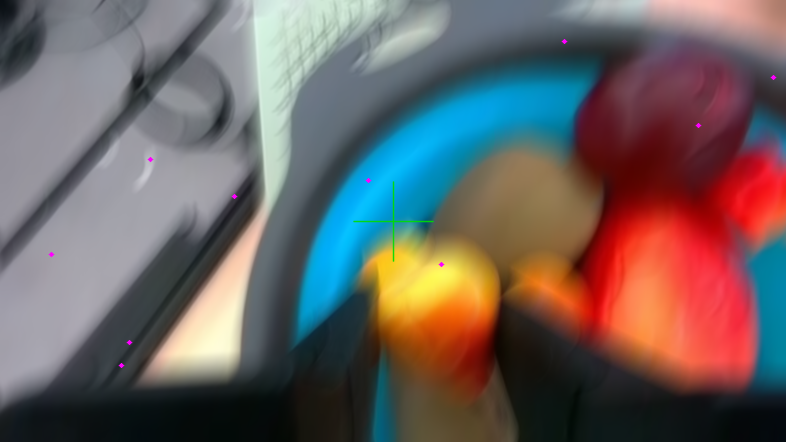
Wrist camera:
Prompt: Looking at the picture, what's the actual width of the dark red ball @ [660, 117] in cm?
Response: 4.4 cm

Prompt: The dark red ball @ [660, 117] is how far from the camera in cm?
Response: 10.9 cm

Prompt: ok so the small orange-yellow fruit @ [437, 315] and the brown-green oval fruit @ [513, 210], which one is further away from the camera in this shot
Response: the brown-green oval fruit

